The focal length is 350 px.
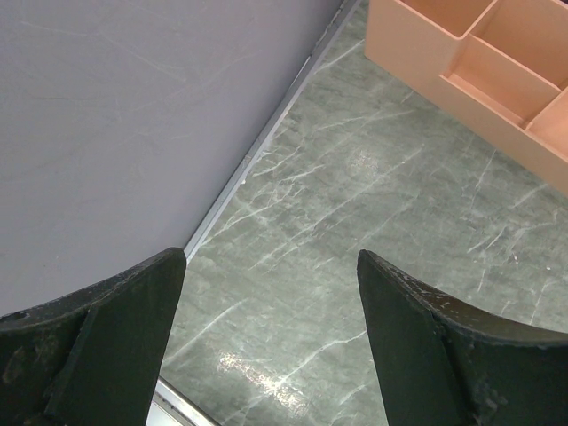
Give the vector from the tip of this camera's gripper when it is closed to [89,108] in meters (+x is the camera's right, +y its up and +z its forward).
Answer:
(-0.104, 0.076, 0.034)

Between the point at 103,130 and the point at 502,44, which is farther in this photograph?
the point at 502,44

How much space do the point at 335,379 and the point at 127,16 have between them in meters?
0.302

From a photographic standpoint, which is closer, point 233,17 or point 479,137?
point 233,17

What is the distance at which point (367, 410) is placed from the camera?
0.961 ft

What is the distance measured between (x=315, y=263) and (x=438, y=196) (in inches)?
5.02

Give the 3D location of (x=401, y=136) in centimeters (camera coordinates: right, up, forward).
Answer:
(11.3, 7.5, 32.9)

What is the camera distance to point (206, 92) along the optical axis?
262 millimetres

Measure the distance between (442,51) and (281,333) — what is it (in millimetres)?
270

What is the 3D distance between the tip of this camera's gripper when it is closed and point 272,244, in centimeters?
18.1

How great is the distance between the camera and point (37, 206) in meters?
0.189

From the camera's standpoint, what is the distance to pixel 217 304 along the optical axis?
0.328 metres

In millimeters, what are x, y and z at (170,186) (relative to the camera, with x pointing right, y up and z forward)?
(-94, 24, 291)

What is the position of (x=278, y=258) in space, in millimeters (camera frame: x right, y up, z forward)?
(-4, -41, 327)

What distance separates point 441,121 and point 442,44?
0.267 feet

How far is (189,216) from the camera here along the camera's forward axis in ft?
1.112

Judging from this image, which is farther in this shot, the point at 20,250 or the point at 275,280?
the point at 275,280

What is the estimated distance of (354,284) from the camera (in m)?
0.312

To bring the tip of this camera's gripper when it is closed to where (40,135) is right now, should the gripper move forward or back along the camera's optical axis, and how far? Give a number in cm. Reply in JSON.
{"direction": "forward", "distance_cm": 1.9}

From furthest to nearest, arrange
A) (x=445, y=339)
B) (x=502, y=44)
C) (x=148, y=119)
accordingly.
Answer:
(x=502, y=44), (x=148, y=119), (x=445, y=339)

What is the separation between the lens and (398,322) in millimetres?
97

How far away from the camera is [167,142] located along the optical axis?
0.255 meters

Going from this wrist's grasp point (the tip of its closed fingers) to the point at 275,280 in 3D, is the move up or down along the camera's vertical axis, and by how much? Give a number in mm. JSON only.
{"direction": "down", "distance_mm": 42}

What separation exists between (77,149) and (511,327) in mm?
210

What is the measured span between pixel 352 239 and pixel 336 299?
5.7 centimetres

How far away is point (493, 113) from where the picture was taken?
0.281 meters

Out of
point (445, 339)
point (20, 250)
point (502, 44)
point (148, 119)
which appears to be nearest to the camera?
point (445, 339)
